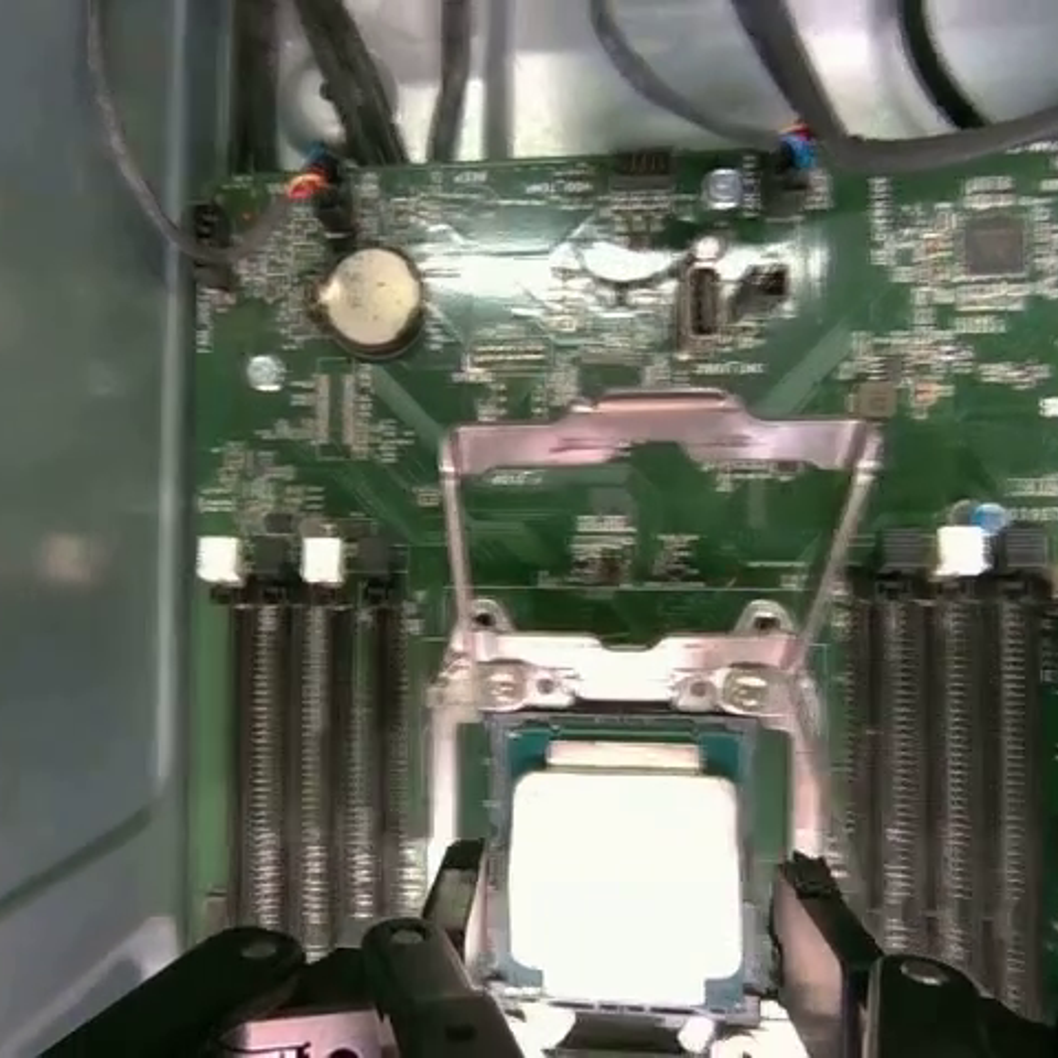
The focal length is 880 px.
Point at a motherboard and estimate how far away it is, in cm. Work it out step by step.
Location: (710, 474)
Edge pixels: (670, 153), (670, 1008)
Span in the image = 1008 - 153 = 855 px
Actual span ≈ 16.7 cm
Depth = focal length × actual span / span in the image = 880 × 16.7 / 855 = 17.2 cm
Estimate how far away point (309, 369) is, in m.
0.18
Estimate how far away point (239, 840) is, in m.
0.18
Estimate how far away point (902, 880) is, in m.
0.17
